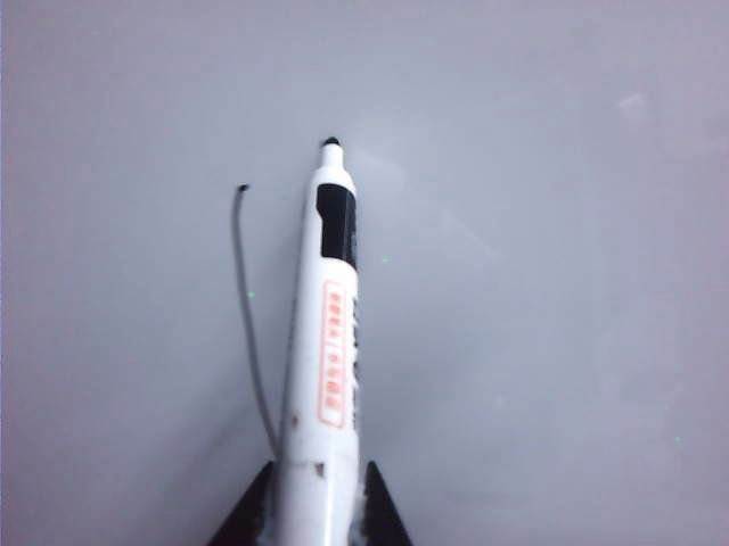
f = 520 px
**Question:** how far apart pixel column 318, row 454 and pixel column 281, row 502
Report lengths in mm.
**Answer:** 34 mm

**Question:** Distance of pixel column 318, row 454 from the lens, in mm?
**Answer:** 111 mm

**Question:** Estimate depth: pixel column 281, row 502. Report lengths in mm.
**Answer:** 77 mm

